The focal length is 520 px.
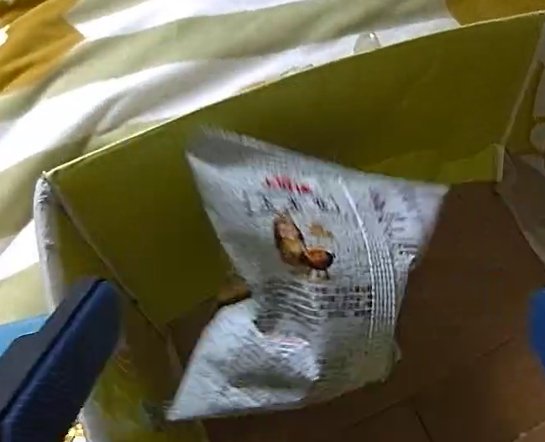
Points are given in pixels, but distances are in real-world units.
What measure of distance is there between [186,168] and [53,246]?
0.205 ft

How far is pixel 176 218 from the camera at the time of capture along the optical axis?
0.22 meters

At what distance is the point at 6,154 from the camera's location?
0.50 metres

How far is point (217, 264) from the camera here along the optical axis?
0.845 feet

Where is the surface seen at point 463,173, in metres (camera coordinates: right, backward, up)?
(0.112, -0.288, 0.026)

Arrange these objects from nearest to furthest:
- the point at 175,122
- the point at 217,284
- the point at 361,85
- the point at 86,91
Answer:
the point at 175,122 → the point at 361,85 → the point at 217,284 → the point at 86,91

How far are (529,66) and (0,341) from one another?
34.5cm

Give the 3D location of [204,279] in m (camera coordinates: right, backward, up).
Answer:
(-0.035, -0.261, -0.030)

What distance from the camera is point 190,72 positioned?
0.54m

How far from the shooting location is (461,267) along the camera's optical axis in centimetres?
28.0

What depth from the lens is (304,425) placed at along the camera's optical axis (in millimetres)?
256

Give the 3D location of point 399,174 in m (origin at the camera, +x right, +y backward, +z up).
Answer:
(0.067, -0.269, 0.024)

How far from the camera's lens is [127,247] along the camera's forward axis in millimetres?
213

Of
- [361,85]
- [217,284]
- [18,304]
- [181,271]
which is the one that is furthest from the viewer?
[18,304]

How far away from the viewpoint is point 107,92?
52.4 centimetres

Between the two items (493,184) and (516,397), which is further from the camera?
(493,184)

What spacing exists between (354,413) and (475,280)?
10.0cm

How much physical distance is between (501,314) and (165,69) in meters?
0.43

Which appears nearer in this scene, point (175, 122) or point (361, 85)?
point (175, 122)

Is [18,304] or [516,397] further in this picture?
[18,304]

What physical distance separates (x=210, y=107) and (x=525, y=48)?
153mm

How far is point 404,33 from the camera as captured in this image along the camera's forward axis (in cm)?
58.1

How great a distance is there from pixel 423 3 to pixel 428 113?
442mm
